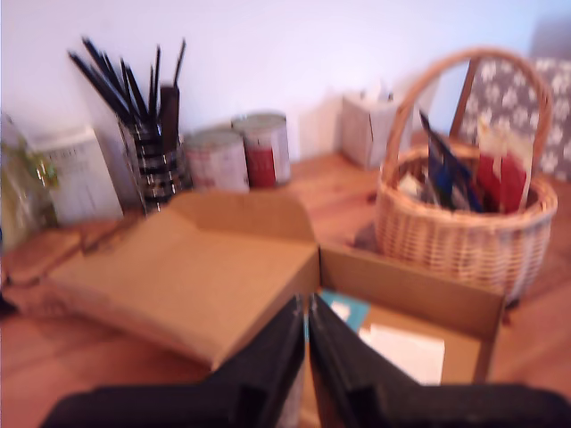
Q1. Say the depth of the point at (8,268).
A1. I'd estimate 51.3 centimeters.

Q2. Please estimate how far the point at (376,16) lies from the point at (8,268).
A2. Somewhere around 72.7 centimeters.

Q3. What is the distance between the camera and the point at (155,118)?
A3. 61.1 centimeters or so.

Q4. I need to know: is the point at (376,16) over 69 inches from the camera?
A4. no

